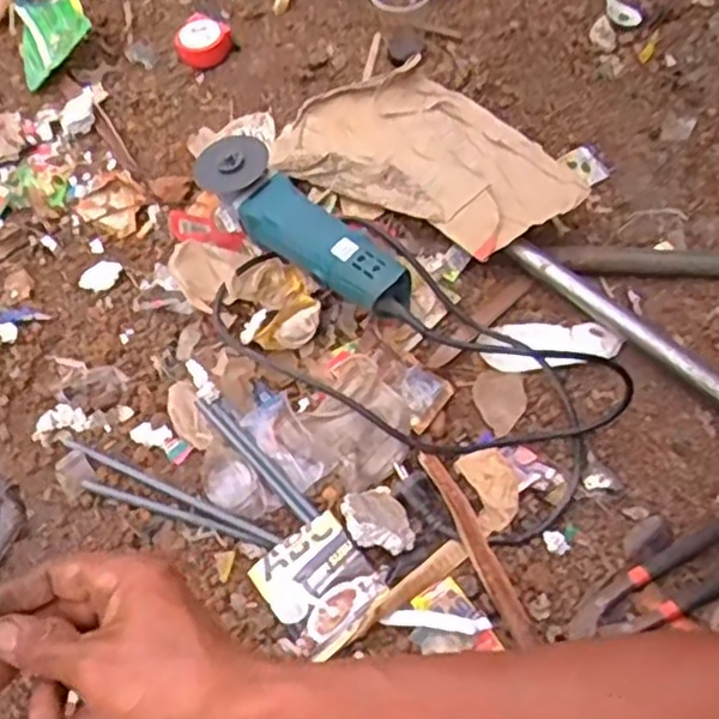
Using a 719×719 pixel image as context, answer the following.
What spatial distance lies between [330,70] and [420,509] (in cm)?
56.7

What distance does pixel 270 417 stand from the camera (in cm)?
70.5

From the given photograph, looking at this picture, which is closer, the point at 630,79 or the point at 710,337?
the point at 710,337

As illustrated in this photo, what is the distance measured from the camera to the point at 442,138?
0.849 metres

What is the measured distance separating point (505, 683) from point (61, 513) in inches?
18.31

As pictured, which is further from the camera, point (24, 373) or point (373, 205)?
point (373, 205)

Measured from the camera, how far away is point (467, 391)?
0.731 meters

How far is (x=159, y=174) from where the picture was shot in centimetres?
88.6

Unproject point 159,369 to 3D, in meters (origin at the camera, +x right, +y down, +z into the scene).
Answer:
(-0.189, 0.010, 0.739)

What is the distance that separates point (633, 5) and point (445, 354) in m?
0.578

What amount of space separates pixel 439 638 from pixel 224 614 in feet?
0.560

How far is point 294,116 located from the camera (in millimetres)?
915

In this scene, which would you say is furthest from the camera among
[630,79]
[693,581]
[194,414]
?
[630,79]

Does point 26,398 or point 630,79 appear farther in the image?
point 630,79

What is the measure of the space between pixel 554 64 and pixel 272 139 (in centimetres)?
36.3

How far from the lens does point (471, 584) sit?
63.2cm

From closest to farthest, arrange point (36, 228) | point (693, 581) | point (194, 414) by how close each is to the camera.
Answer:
point (693, 581)
point (194, 414)
point (36, 228)

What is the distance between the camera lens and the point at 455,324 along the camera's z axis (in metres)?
0.756

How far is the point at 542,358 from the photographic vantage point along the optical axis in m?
0.720

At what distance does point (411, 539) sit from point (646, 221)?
444 millimetres

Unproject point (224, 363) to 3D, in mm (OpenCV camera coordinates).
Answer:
(-124, 4, 723)

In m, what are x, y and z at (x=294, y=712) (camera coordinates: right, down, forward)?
(-0.028, 0.149, 0.332)

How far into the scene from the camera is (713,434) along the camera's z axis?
70.8 cm
